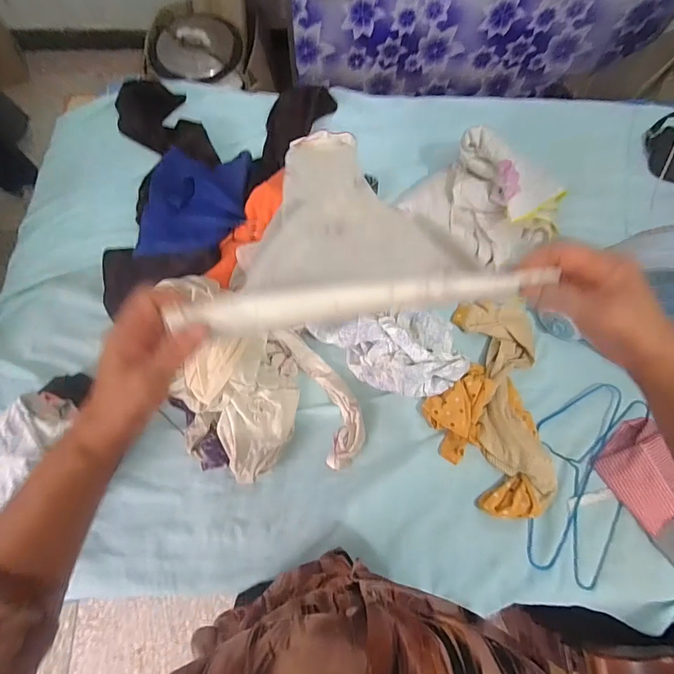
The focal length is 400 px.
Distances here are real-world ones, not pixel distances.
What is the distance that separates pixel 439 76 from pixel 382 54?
23.2 centimetres

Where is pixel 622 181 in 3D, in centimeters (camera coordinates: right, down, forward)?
(72.9, -39.5, 102.1)

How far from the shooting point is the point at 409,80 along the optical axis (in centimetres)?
153.8

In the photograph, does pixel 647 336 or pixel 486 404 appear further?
pixel 486 404

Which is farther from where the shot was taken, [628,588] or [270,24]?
[270,24]

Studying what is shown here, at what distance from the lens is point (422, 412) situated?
33.24 inches

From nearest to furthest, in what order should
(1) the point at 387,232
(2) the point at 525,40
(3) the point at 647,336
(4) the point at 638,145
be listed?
(3) the point at 647,336 < (1) the point at 387,232 < (4) the point at 638,145 < (2) the point at 525,40

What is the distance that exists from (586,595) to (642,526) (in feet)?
0.562

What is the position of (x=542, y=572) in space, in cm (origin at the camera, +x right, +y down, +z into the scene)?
(38.5, 44.2, 75.2)

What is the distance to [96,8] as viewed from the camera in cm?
187.7

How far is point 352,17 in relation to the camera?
1.323m

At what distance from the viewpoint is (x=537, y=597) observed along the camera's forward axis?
29.08 inches

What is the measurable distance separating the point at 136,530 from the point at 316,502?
0.343 metres

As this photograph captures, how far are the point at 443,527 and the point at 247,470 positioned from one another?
0.389m

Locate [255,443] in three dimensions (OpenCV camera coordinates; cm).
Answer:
(-15.4, 20.1, 75.5)

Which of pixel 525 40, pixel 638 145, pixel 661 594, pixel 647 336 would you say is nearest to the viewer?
pixel 647 336

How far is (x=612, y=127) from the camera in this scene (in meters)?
1.105

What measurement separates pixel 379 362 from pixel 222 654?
0.593 m

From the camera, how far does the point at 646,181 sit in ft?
3.247

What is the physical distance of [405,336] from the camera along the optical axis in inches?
30.68

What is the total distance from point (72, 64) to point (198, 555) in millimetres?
2329

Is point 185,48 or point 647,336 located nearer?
point 647,336

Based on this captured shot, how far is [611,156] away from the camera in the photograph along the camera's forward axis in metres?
1.080
